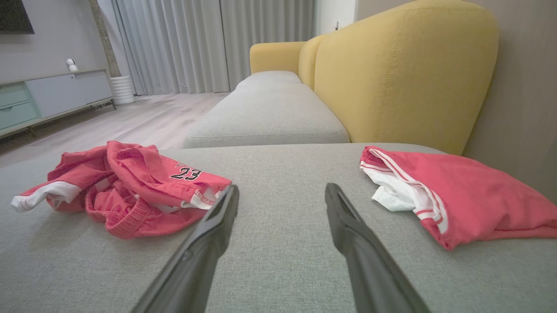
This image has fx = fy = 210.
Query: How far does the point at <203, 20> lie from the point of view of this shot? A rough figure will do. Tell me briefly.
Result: About 327 cm from the camera.
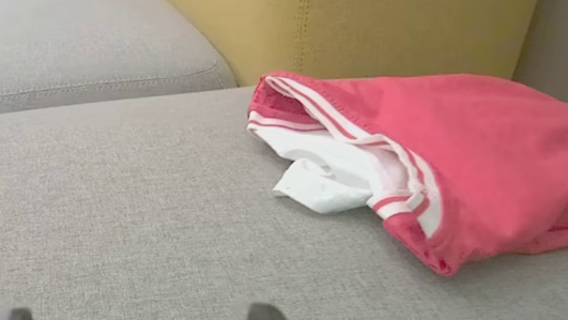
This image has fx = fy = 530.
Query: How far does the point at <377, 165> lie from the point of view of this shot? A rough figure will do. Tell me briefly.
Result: About 30 cm from the camera.
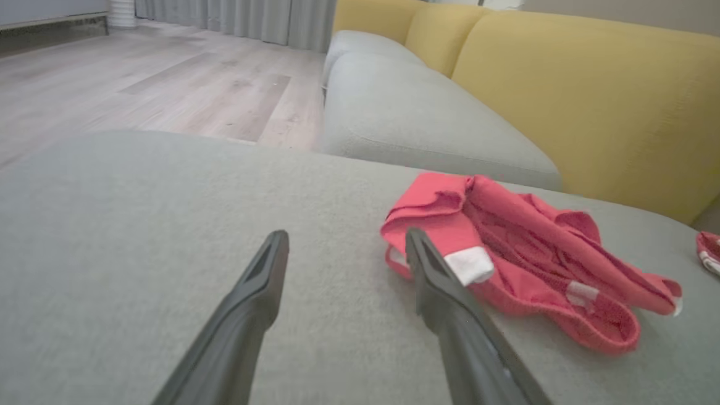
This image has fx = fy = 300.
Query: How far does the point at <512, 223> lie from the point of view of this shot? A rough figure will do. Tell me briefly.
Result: About 27 cm from the camera.
